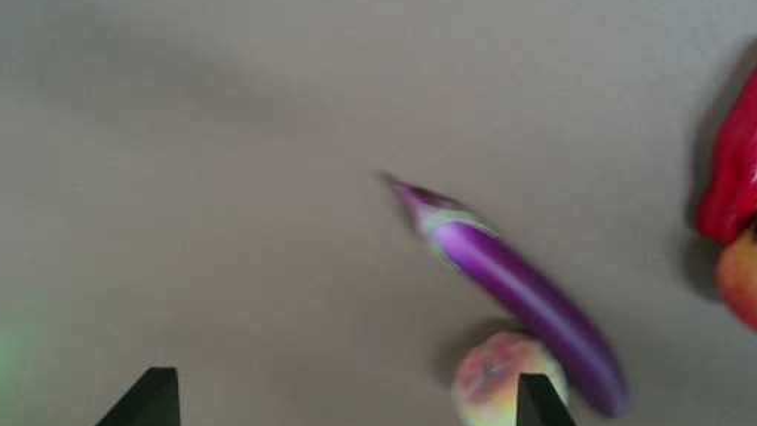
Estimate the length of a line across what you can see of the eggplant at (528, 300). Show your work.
Physical span ~ 23.6 cm
Endpoints: (410, 184), (628, 398)
Span in pixels = sqrt((628 - 410)**2 + (398 - 184)**2) = 305 px
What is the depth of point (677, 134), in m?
0.384
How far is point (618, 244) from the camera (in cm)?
41.6
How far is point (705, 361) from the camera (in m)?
0.441
